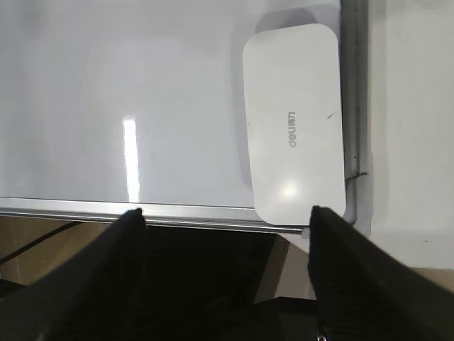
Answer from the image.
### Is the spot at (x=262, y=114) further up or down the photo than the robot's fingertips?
up

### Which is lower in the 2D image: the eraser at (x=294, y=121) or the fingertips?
the fingertips

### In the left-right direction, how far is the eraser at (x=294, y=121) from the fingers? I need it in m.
right 0.049 m

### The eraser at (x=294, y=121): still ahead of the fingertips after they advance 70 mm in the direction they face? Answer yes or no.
yes

